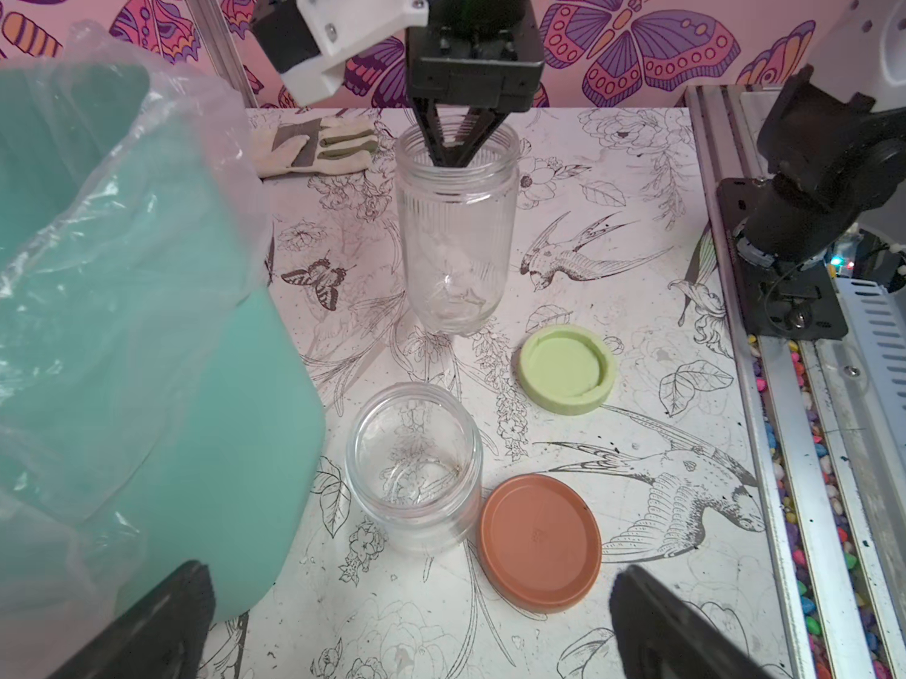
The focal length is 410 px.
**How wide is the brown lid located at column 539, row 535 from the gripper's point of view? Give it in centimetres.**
8 centimetres

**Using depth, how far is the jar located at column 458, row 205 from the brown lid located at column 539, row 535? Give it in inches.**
8 inches

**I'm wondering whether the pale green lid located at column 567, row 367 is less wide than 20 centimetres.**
yep

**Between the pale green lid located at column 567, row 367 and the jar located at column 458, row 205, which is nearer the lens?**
the jar

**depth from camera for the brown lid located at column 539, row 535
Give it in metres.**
0.28 metres

